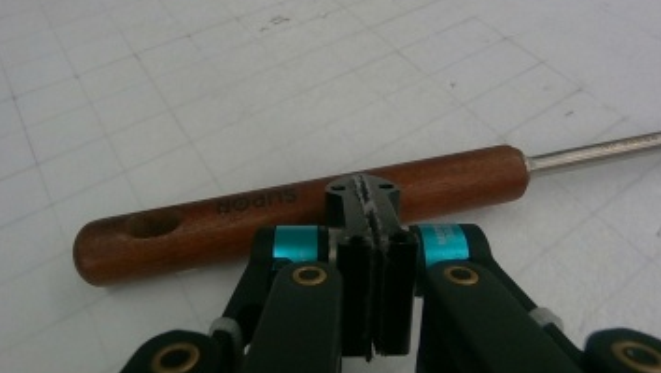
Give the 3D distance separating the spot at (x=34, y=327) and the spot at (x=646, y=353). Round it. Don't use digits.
thirteen centimetres
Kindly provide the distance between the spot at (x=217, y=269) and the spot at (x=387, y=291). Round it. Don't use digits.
six centimetres
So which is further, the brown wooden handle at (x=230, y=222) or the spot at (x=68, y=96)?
the spot at (x=68, y=96)
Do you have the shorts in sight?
no
